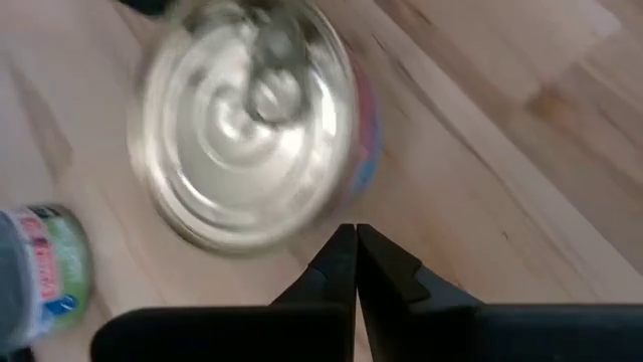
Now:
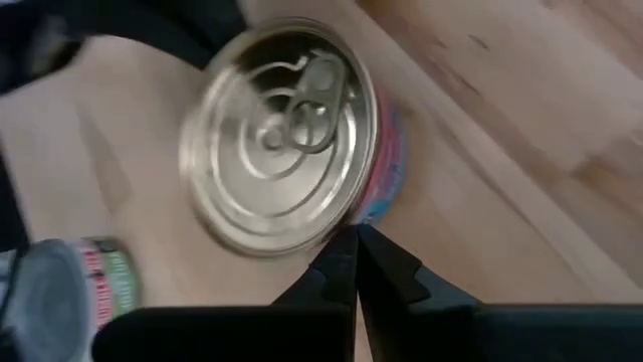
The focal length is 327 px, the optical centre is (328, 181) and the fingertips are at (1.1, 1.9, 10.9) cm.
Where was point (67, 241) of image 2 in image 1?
[4, 209]
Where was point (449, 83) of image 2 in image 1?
[401, 15]
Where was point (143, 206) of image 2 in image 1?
[87, 167]
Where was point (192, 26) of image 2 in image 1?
out of view
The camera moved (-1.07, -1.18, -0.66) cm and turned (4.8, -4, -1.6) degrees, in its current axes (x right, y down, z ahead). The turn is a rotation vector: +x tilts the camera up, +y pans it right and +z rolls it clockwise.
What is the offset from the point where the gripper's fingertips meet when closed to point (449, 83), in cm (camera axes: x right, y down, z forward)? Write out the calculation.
Match in image 1: (401, 15)
Lens distortion: small
With the camera's turn undone = (401, 15) rotated by (-4.8, 4, 1.6) degrees = (426, 48)
Parallax in y = 48 - 83 = -35 px
Pixels from centre = 48 - 181 = -133 px
Depth = (focal length * move down - pixels from centre * move ahead) / parallax = (327 * (-1.18) - (-133) * (-0.66)) / (-35) = (-385.86 - 87.78) / (-35) = -473.64 / (-35) = 13.5 cm
Right of the camera = (x - centre x) * depth / focal length = (449 - 328) * 13.5 / 327 = 5.0 cm
Down from the camera = (y - centre y) * depth / focal length = (83 - 181) * 13.5 / 327 = -4.0 cm
From the fingertips = (right, down, depth) - fingertips = (5.0, -4.0, 13.5) - (1.1, 1.9, 10.9) = (3.9, -5.9, 2.6) cm
Is that point where the fingertips would close? no
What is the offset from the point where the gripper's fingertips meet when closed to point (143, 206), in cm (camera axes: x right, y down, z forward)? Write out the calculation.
Match in image 1: (87, 167)
Lens distortion: small
With the camera's turn undone = (87, 167) rotated by (-4.8, 4, 1.6) degrees = (121, 188)
Parallax in x = 121 - 143 = -22 px
Pixels from centre = 121 - 328 = -207 px
Depth = (focal length * move right - pixels from centre * move ahead) / parallax = (327 * (-1.07) - (-207) * (-0.66)) / (-22) = (-349.89 - 136.62) / (-22) = -486.51 / (-22) = 22.1 cm
Right of the camera = (x - centre x) * depth / focal length = (143 - 328) * 22.1 / 327 = -12.5 cm
Down from the camera = (y - centre y) * depth / focal length = (206 - 181) * 22.1 / 327 = 1.7 cm
From the fingertips = (right, down, depth) - fingertips = (-12.5, 1.7, 22.1) - (1.1, 1.9, 10.9) = (-13.6, -0.2, 11.2) cm
Is that point where the fingertips would close? no
